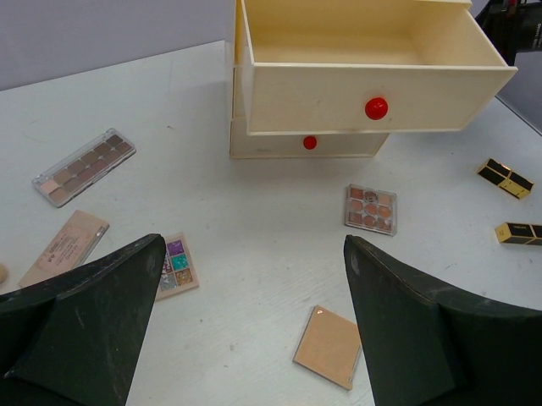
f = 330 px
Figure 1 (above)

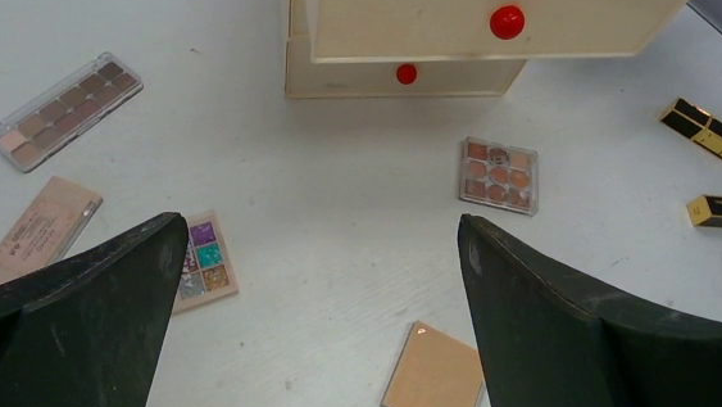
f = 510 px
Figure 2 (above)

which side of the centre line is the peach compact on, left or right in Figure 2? right
